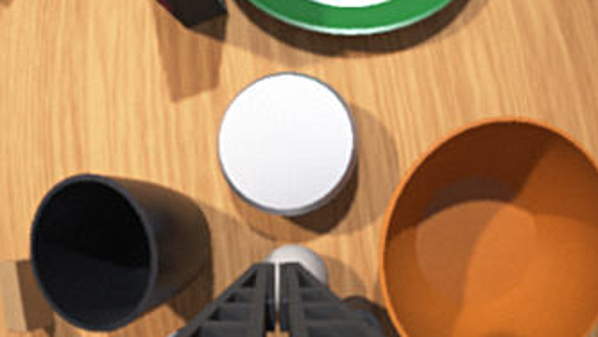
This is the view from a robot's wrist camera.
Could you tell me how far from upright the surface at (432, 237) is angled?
90 degrees.
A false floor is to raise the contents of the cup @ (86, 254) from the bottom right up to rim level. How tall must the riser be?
91 mm.
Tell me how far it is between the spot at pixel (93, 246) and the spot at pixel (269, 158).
131 mm.
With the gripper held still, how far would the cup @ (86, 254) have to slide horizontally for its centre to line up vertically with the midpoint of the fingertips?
108 mm.
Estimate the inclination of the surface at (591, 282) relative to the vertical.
10 degrees.
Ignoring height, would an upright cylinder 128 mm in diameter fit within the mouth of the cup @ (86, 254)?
No.
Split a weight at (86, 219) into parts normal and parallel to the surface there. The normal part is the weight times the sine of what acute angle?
3 degrees.
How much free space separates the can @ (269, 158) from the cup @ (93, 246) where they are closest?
28 mm.
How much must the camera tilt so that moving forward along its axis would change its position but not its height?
81 degrees.
